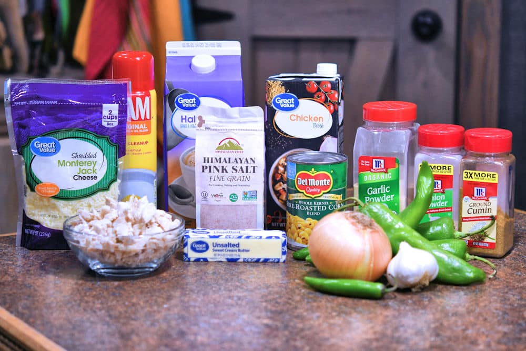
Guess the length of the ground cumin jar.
14.7 cm
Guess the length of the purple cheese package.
20.3 cm
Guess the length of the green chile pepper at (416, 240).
17.4 cm
